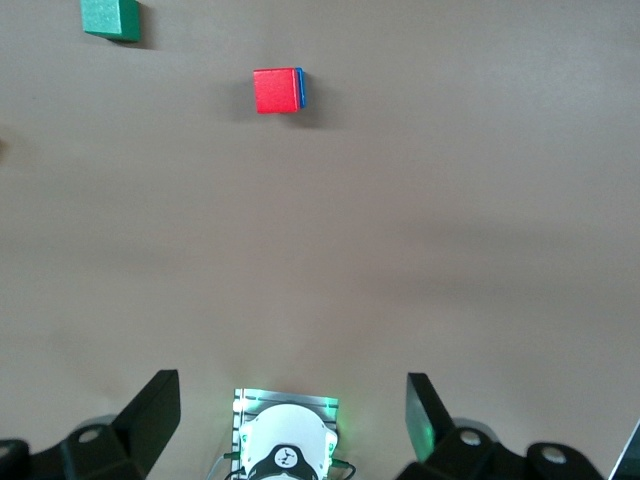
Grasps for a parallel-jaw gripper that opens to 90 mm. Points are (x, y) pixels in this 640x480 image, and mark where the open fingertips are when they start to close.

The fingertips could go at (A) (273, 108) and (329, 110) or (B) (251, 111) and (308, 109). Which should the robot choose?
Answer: B

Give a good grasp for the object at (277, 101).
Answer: [[250, 92], [307, 91]]

